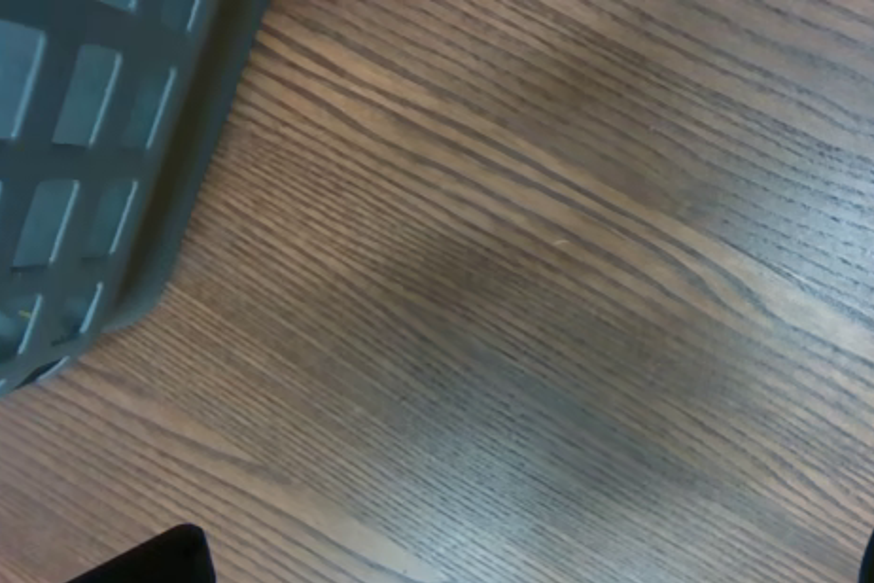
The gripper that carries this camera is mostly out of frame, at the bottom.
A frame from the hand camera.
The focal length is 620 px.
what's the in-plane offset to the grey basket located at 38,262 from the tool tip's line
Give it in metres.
Left 0.14 m, then up 0.02 m
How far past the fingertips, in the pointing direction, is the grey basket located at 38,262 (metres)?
0.09 m
